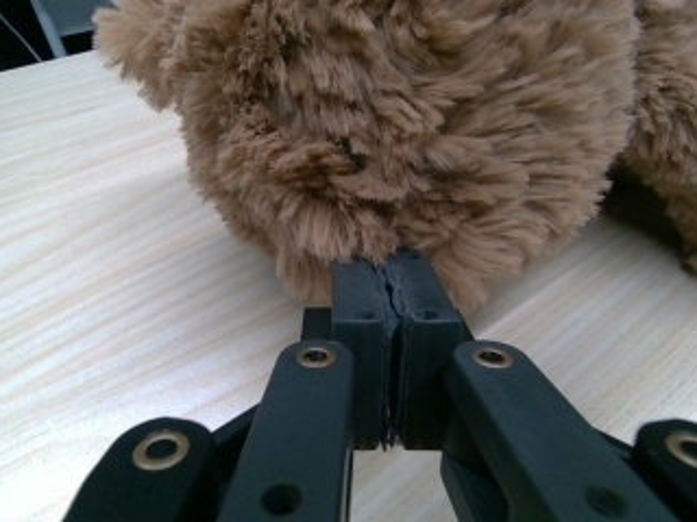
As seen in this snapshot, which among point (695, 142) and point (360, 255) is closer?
point (360, 255)

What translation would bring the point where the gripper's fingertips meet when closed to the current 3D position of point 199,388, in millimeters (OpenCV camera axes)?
(-52, 31, 29)

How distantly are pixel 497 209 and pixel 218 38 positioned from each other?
0.215ft

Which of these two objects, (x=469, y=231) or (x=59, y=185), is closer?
(x=469, y=231)

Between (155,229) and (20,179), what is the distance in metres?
0.092

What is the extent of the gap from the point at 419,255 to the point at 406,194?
19 millimetres

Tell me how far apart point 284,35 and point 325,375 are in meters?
0.072

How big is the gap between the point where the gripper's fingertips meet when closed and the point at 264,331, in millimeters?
58

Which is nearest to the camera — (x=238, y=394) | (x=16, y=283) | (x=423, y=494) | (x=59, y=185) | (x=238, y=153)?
(x=238, y=153)

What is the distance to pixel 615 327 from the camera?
156mm

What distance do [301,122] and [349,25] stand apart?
2.3cm

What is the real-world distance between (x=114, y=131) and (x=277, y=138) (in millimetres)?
201

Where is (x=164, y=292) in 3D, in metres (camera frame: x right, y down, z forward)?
(-0.068, 0.012, 0.172)

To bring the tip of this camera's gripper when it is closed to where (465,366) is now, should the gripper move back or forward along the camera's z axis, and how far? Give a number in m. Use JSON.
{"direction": "back", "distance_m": 0.044}

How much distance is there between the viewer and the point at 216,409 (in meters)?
0.136

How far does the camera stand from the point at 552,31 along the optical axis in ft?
0.331

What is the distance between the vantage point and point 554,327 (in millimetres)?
156

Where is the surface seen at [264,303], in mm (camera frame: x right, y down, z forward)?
(-30, 15, 167)

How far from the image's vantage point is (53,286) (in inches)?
6.90

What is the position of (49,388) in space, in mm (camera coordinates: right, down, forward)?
(-93, 39, 143)

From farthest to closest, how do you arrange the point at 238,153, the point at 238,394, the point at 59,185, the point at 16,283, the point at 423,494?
1. the point at 59,185
2. the point at 16,283
3. the point at 238,394
4. the point at 423,494
5. the point at 238,153

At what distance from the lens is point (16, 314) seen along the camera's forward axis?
0.542ft

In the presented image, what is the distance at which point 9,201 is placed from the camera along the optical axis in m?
0.217

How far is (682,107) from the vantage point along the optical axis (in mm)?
144

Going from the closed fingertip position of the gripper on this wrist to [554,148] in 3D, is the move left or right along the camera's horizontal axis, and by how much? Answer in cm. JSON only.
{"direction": "right", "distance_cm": 4.2}

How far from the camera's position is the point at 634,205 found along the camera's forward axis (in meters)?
0.203
